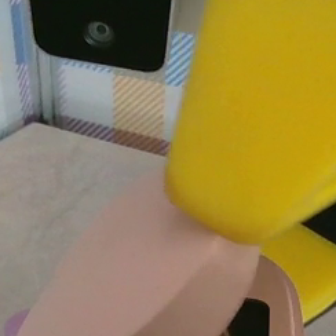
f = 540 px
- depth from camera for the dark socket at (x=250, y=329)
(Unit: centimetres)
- 8.8 centimetres
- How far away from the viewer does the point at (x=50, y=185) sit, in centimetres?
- 68.3 centimetres
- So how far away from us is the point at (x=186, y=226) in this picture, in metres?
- 0.070 metres
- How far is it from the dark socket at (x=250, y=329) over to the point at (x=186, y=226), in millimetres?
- 28 millimetres
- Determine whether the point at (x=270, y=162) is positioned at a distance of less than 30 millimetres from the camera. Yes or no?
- no
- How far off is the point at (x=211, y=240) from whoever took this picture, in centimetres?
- 6.4 centimetres
